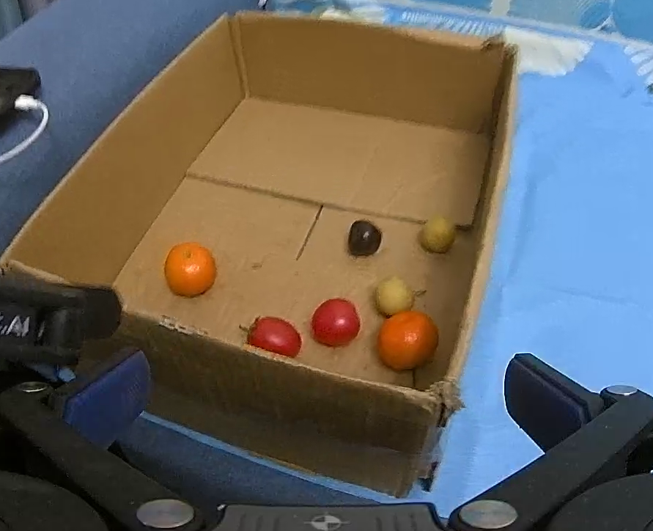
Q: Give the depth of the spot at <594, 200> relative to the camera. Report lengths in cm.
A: 46.7 cm
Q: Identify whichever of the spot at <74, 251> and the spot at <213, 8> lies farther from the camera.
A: The spot at <213, 8>
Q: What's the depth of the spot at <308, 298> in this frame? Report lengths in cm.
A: 39.5 cm
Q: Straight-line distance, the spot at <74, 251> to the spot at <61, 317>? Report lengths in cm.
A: 23.6 cm
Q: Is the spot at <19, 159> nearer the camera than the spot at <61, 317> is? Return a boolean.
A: False
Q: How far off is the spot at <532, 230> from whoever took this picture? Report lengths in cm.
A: 45.3 cm
